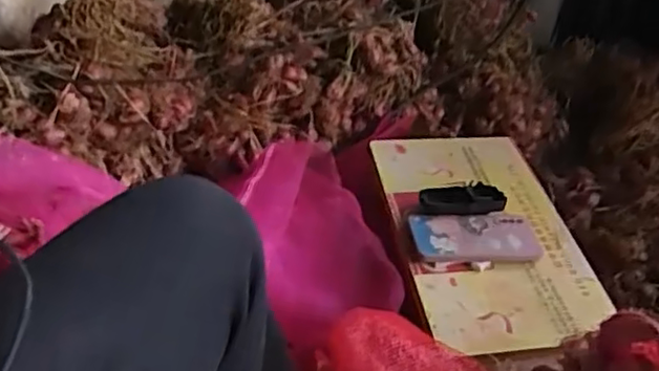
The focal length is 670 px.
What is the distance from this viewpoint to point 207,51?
110.3 cm

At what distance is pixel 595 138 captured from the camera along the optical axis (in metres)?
1.223

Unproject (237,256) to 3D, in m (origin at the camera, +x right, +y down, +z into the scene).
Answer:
(-0.058, 0.045, 0.423)

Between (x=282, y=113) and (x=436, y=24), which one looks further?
(x=436, y=24)

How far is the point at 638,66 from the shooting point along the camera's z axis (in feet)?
4.217

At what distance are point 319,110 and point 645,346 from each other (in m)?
0.719

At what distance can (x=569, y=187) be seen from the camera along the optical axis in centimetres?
114.1

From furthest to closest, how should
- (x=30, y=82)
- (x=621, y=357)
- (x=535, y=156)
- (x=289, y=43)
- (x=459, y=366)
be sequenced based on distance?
1. (x=535, y=156)
2. (x=289, y=43)
3. (x=30, y=82)
4. (x=459, y=366)
5. (x=621, y=357)

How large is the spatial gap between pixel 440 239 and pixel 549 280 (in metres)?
0.142

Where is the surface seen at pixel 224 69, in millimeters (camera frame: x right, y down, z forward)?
(-172, -189, 1099)

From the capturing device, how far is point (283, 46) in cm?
109.1

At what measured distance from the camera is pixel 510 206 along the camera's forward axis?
3.077 ft

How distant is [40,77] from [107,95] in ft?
0.326

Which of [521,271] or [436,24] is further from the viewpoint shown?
[436,24]

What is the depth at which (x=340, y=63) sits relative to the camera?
1.072 metres

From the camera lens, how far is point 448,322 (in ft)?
2.519

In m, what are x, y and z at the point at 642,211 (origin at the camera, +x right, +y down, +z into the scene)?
(0.484, 0.040, 1.039)

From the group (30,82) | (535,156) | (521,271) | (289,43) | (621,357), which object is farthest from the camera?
(535,156)

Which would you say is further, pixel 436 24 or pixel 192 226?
pixel 436 24

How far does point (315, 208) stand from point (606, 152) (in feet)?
2.011

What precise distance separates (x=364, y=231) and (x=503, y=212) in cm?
19.2

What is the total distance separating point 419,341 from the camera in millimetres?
702

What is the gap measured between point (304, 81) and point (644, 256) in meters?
0.578
